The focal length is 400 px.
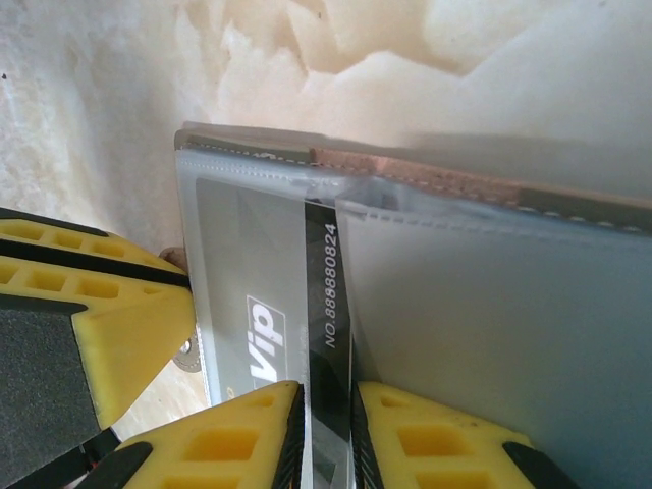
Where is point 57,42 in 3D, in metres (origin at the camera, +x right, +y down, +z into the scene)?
(-0.115, -0.088, 0.169)

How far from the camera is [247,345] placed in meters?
0.111

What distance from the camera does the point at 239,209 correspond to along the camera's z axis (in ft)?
0.321

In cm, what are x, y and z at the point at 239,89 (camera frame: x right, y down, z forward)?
(-2.1, -3.9, 9.9)

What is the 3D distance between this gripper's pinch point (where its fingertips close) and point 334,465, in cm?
1.9

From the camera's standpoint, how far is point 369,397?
0.260 feet

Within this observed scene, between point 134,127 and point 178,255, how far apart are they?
0.048m

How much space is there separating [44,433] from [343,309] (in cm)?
8.2

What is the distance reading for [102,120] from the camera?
161 millimetres

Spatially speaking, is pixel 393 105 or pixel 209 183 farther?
pixel 209 183

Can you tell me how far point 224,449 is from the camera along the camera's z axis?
72mm

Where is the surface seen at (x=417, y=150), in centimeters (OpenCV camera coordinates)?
(1.6, -1.8, 7.1)

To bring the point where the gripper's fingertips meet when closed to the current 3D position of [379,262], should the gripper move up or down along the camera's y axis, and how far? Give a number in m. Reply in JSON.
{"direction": "up", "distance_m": 0.033}

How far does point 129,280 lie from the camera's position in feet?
0.382

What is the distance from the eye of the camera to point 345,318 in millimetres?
83

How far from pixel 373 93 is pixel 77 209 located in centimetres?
19.9

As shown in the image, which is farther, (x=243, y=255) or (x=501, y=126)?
(x=243, y=255)

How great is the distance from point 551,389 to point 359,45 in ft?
0.219

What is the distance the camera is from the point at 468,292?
0.065 meters

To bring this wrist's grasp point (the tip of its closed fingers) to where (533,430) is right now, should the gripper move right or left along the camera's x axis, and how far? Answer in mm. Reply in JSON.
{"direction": "right", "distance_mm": 33}

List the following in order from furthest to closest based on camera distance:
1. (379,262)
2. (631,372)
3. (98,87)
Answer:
(98,87) → (379,262) → (631,372)

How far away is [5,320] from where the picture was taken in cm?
8.5

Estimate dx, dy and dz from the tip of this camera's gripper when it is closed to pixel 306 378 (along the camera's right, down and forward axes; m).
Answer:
(-0.005, -0.004, 0.003)

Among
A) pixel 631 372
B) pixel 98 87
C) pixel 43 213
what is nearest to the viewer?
pixel 631 372

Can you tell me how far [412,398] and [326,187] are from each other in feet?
0.147

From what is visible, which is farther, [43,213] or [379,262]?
[43,213]

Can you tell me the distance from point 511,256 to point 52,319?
0.095m
